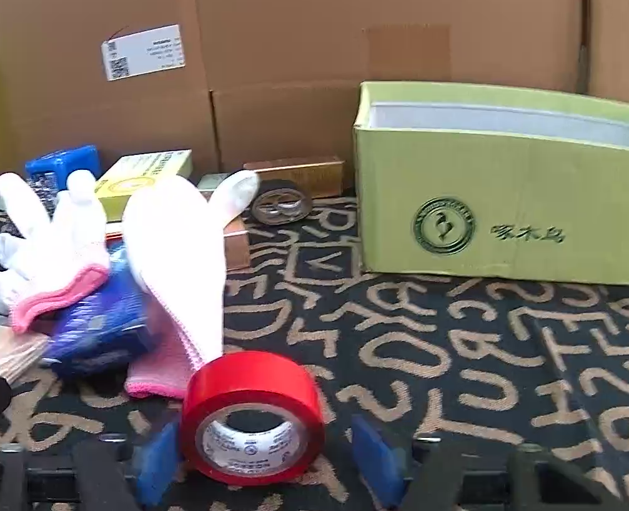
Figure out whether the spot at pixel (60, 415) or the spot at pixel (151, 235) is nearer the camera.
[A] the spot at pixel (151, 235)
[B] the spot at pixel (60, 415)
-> [B]
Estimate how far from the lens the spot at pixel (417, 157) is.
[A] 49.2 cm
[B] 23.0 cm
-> [B]
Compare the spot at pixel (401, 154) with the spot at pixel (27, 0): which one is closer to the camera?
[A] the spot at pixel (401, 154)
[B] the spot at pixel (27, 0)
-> [A]
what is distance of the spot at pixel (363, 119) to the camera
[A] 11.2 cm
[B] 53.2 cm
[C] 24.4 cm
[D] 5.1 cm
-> [C]
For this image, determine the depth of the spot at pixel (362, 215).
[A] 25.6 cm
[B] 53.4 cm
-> [A]
